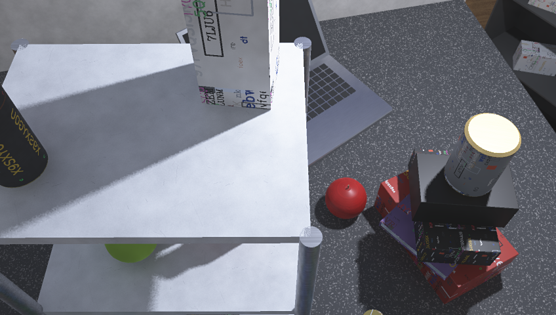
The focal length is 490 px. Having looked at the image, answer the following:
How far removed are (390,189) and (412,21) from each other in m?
0.578

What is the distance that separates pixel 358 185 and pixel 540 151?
42.5cm

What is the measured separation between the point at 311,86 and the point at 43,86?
0.672 m

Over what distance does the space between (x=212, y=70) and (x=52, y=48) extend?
22.8 cm

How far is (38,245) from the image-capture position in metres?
0.917

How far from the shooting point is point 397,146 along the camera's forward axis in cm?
104.1

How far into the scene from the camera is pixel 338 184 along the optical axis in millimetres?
908

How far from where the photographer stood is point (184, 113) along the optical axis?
20.65 inches

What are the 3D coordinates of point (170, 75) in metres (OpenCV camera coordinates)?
(-0.121, -0.093, 0.556)

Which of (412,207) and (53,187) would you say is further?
(412,207)

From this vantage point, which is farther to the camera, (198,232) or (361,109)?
(361,109)

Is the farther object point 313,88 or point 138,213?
point 313,88

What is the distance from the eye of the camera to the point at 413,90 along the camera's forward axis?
1.130 metres

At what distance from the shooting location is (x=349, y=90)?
1114 millimetres

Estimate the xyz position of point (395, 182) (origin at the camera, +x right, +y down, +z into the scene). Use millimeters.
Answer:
(213, 46, 892)

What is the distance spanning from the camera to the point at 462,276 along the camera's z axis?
790mm

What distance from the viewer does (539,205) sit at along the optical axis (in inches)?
37.71

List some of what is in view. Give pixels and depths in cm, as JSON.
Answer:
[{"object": "box", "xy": [454, 204], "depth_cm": 72.1}, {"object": "can", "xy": [481, 154], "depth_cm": 64.5}]
